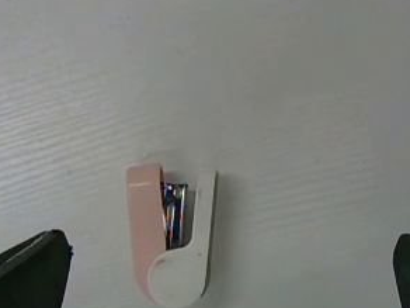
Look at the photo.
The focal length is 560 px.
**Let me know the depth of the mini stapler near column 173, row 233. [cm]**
24.6

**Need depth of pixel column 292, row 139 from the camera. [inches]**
10.7

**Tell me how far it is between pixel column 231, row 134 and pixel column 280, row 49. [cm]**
5.0

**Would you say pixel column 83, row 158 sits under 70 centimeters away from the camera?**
Yep.

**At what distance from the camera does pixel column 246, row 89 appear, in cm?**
27.8

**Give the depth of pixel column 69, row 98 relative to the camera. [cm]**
28.0

